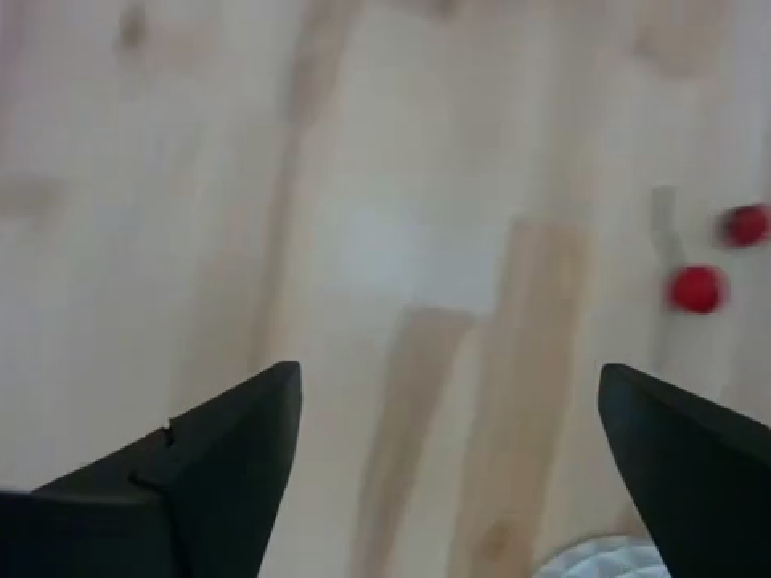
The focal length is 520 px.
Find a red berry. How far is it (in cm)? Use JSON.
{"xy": [696, 286], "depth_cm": 24.6}
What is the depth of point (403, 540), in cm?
23.1
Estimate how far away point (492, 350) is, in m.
0.239
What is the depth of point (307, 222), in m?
0.220
